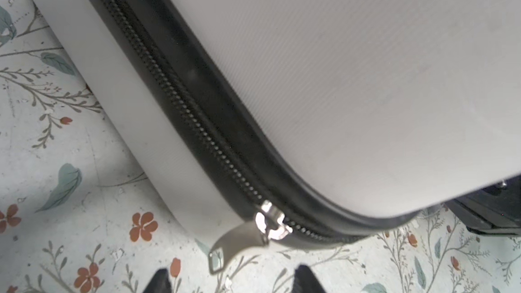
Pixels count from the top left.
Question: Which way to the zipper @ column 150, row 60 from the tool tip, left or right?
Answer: left

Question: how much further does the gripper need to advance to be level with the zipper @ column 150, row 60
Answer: approx. 40 millimetres

